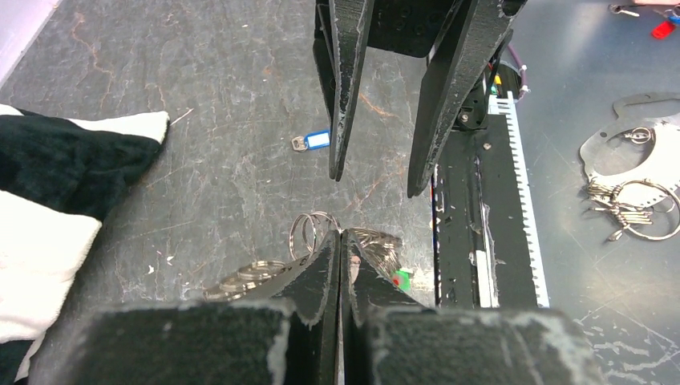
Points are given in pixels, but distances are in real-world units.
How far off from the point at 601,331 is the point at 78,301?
60.8 cm

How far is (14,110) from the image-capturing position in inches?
16.51

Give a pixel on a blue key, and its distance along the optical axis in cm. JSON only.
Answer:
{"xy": [313, 143], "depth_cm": 50.2}

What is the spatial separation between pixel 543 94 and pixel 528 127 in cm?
7.5

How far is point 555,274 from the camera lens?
41.5cm

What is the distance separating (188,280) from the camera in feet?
1.38

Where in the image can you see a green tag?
(402, 279)

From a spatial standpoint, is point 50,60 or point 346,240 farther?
point 50,60

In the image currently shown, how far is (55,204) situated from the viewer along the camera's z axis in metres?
0.37

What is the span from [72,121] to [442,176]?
492mm

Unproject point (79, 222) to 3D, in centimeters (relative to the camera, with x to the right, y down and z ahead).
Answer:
(-28.7, 3.1, 37.0)

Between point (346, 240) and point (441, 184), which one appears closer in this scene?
point (346, 240)

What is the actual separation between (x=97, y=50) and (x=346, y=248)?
0.71m

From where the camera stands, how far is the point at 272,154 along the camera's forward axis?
1.642 ft

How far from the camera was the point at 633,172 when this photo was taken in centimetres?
46.5

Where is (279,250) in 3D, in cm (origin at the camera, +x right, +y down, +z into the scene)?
(-8.3, 7.2, 43.6)

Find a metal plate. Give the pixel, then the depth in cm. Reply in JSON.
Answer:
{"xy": [634, 173], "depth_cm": 46.5}

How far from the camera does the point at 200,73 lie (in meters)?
0.58

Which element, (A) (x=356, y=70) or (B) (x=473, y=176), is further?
(B) (x=473, y=176)

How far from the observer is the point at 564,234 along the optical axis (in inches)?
17.20
